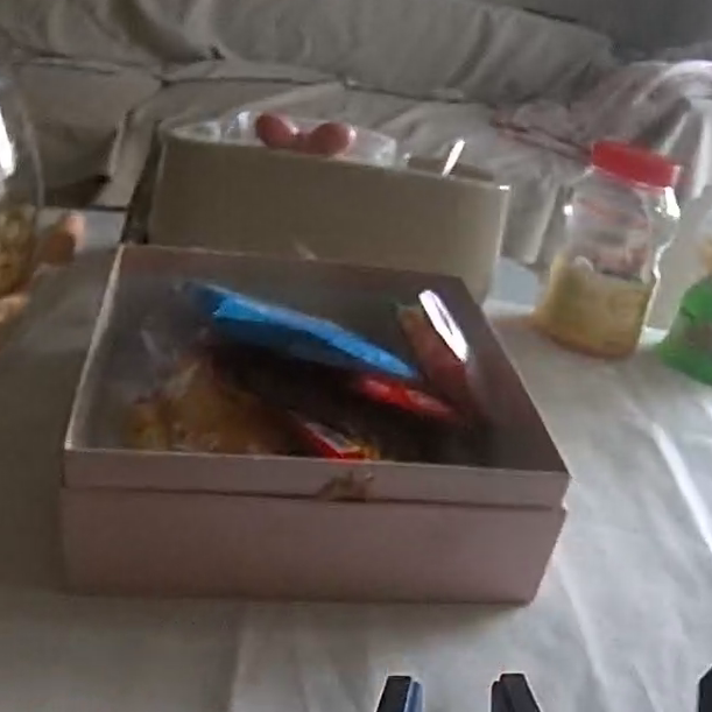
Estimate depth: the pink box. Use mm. It's roughly 309 mm from the lens.
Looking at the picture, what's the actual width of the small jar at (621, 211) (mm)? Around 68 mm across.
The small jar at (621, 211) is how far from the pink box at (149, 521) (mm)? About 405 mm, straight-line.
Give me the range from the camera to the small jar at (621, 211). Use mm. About 575 mm.
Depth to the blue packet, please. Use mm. The depth is 348 mm.
